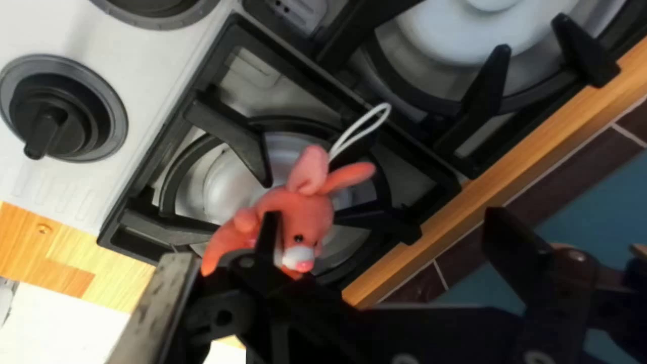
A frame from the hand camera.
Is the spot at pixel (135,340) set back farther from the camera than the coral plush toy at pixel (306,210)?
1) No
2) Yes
1) No
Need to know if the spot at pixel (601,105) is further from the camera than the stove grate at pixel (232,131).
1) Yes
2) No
1) Yes
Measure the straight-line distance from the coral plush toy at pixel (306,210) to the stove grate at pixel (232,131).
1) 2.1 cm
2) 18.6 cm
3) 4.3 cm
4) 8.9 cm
3) 4.3 cm
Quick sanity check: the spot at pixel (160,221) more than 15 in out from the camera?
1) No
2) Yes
1) No
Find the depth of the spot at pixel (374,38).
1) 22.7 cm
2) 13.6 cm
2) 13.6 cm
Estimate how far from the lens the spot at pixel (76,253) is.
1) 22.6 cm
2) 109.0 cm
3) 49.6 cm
1) 22.6 cm
